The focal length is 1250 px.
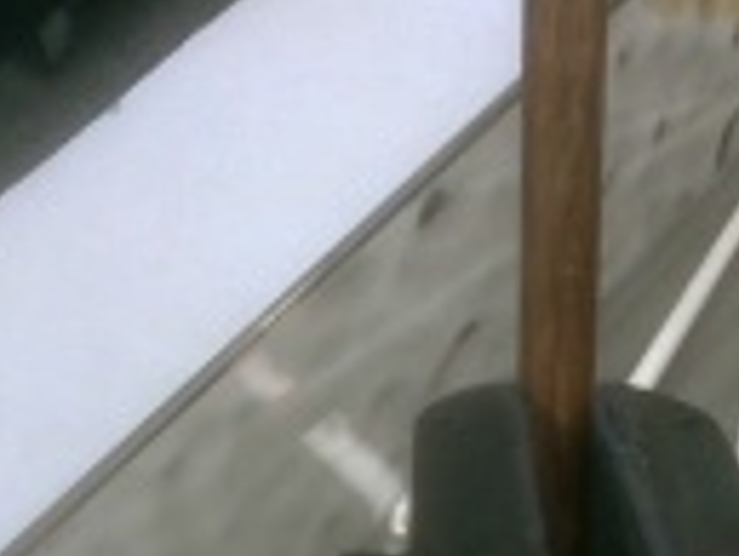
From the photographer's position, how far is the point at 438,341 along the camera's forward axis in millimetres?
250

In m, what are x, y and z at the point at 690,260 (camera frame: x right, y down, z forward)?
(0.074, -0.004, 0.285)

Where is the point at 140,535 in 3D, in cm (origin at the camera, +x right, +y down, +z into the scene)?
(-3.9, 4.5, 21.3)

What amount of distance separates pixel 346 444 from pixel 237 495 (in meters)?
0.027

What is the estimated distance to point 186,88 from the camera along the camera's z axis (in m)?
0.365

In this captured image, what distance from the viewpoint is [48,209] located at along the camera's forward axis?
0.350m

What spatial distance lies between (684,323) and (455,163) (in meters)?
0.074

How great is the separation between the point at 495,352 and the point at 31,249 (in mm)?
142

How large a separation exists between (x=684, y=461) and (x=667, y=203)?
209 millimetres

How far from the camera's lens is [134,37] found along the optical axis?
57.92 inches

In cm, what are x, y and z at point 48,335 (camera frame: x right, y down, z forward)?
(-8.1, 1.5, 32.4)

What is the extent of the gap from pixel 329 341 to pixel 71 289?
0.417 feet

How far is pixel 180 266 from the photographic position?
12.90 inches

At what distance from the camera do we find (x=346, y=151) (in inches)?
13.37

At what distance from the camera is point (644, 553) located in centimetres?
7.6

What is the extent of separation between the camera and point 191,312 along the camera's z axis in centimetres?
31.9

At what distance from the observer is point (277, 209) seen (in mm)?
333

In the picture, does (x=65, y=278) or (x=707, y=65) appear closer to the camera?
(x=707, y=65)

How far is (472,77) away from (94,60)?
117.9 cm
